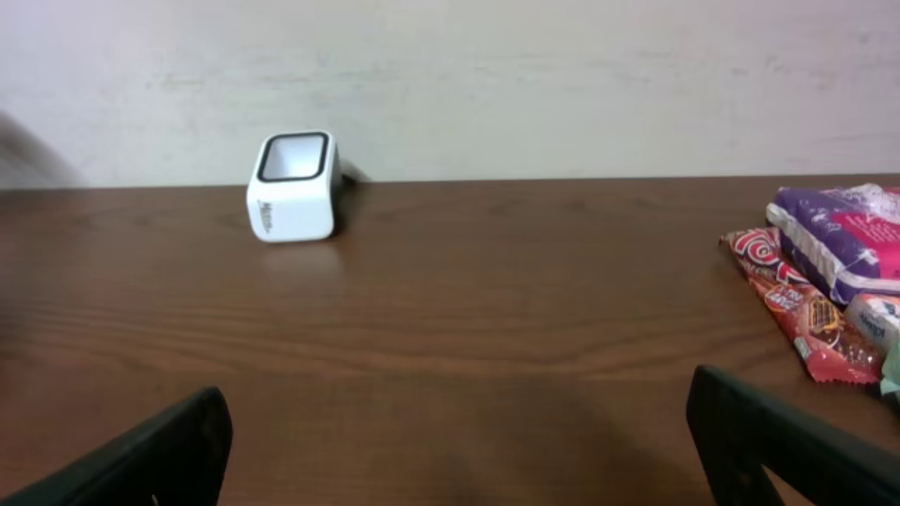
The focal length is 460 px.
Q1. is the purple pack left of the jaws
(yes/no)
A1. No

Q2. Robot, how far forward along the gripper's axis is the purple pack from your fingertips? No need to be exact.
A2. About 26 centimeters

